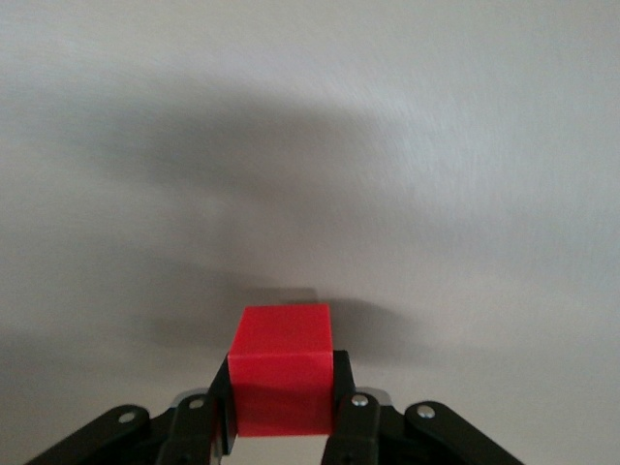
1. Give me the width of the red cube located at <281, 362>, please. Use mm. Just the number.
35
2. Estimate the distance between the camera and the red cube located at <281, 362>. Use mm. Just the number.
121
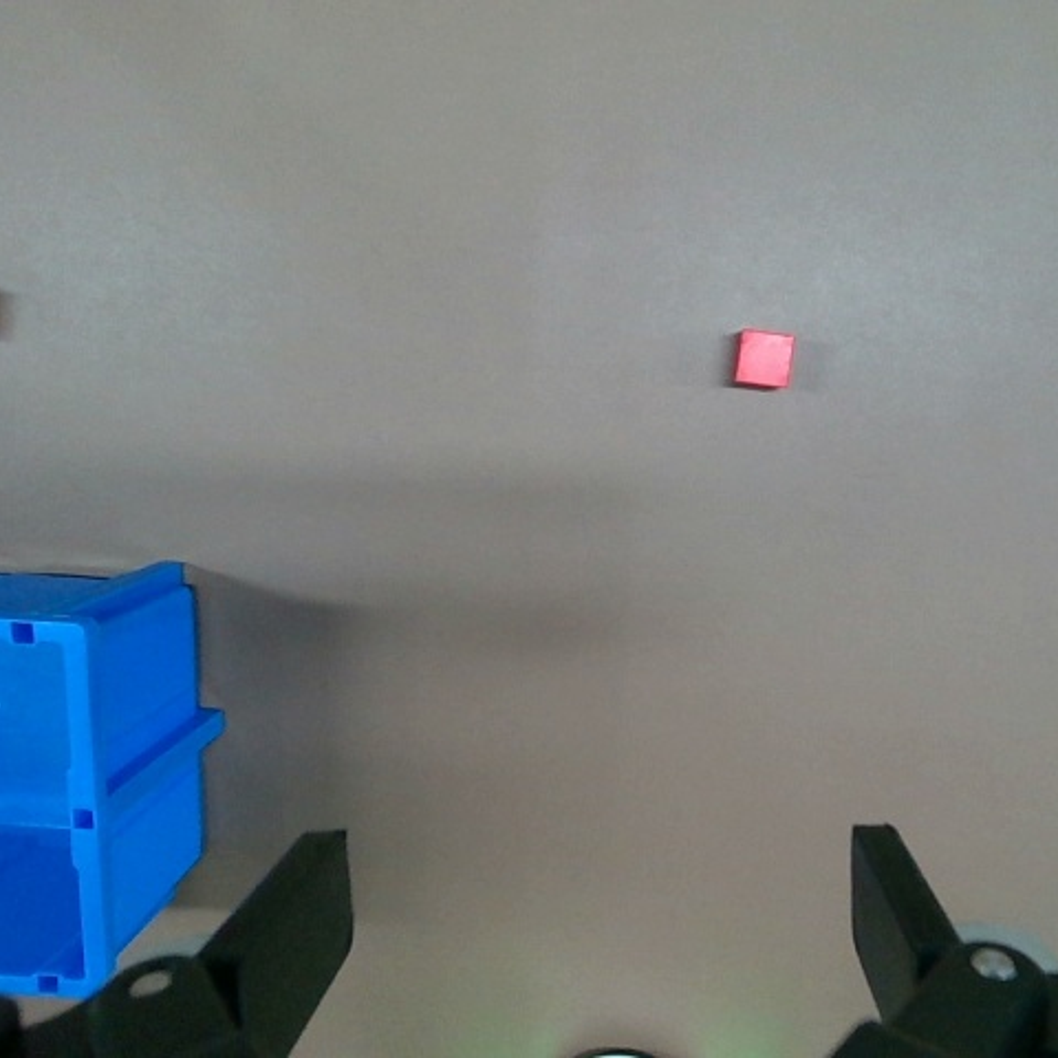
3. Estimate the distance between the camera and the red cube located at <763, 355>. Use mm. Just the number.
564
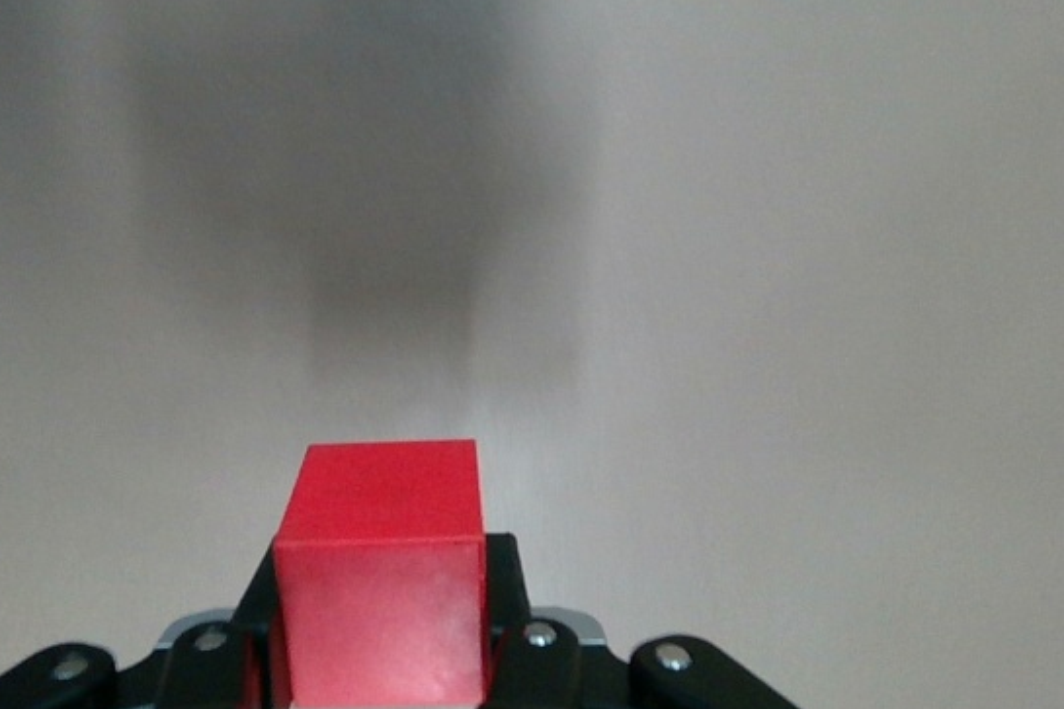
4. Estimate the distance between the camera and the red cube located at <387, 581>. Use mm. Just the number.
127
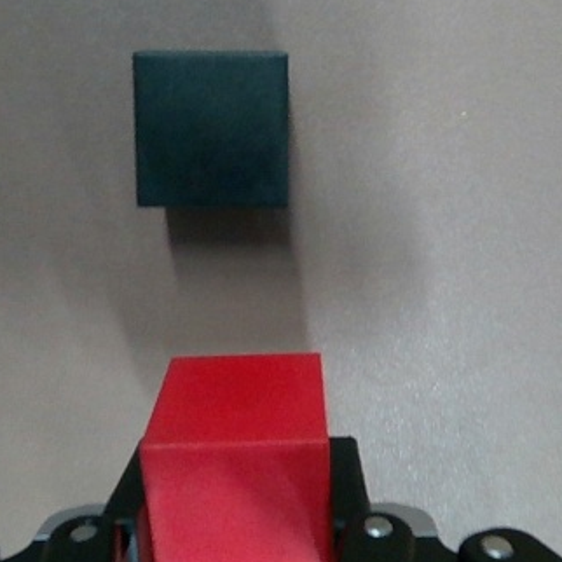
5. Estimate the distance between the camera and the matte black cube located at <213, 130>. Use mm. Just the number.
150
